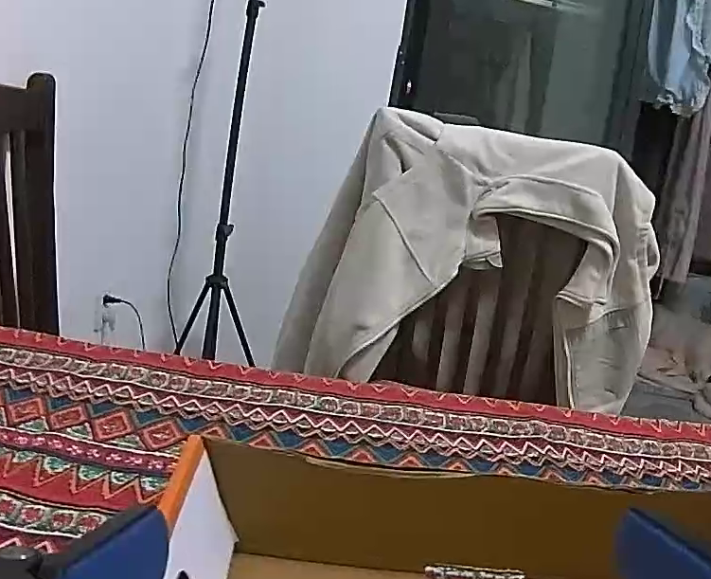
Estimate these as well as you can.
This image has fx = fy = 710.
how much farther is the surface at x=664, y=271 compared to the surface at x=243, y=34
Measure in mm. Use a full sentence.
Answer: From the camera, the surface at x=664, y=271 is more distant than the surface at x=243, y=34 by 1384 mm.
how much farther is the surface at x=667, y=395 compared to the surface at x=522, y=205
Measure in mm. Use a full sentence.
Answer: From the camera, the surface at x=667, y=395 is more distant than the surface at x=522, y=205 by 1636 mm.
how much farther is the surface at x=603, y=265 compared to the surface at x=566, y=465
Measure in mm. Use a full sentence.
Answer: From the camera, the surface at x=603, y=265 is more distant than the surface at x=566, y=465 by 572 mm.
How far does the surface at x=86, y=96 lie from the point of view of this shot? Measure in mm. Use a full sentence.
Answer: The camera is separated from the surface at x=86, y=96 by 1170 mm.
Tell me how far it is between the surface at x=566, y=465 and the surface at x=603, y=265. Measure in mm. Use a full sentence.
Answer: The segment joining the surface at x=566, y=465 and the surface at x=603, y=265 has a length of 643 mm.
